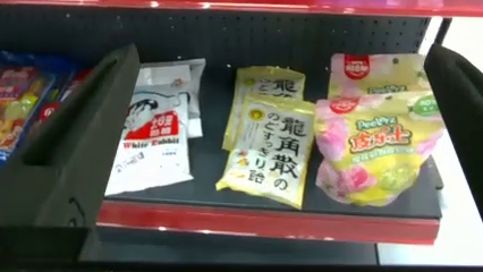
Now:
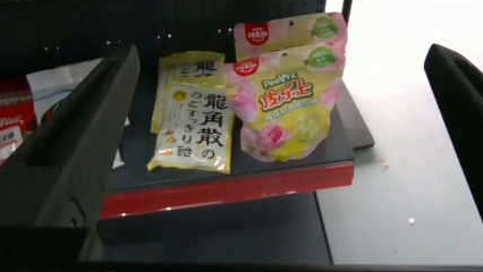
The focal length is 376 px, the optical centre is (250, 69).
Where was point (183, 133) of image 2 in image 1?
[256, 156]
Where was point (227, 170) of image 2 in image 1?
[298, 205]
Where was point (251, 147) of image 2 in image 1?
[327, 185]
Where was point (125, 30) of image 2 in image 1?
[208, 37]
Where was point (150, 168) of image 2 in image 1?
[218, 188]
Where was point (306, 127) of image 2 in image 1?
[394, 176]
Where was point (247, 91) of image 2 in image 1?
[338, 129]
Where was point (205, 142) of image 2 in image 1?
[279, 170]
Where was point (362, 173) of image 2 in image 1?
hidden
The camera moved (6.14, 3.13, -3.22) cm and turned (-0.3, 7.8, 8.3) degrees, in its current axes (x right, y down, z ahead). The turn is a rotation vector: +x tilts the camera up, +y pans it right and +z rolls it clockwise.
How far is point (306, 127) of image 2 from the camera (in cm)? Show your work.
Same point in image 1: (394, 176)
Lens distortion: small
Corrected for the turn = (394, 176) rotated by (0.3, -7.8, -8.3) degrees = (351, 152)
Shift in x = 351 - 306 = 45 px
Pixels from centre = 351 - 250 = 101 px
Depth = (focal length * move right - pixels from centre * move ahead) / shift = (376 * 6.14 - 101 * (-3.22)) / 45 = (2308.64 - (-325.22)) / 45 = 2633.86 / 45 = 58.5 cm
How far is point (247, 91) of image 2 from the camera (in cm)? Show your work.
Same point in image 1: (338, 129)
Lens distortion: small
Corrected for the turn = (338, 129) rotated by (0.3, -7.8, -8.3) degrees = (293, 116)
Shift in x = 293 - 247 = 46 px
Pixels from centre = 293 - 250 = 43 px
Depth = (focal length * move right - pixels from centre * move ahead) / shift = (376 * 6.14 - 43 * (-3.22)) / 46 = (2308.64 - (-138.46)) / 46 = 2447.1 / 46 = 53.2 cm
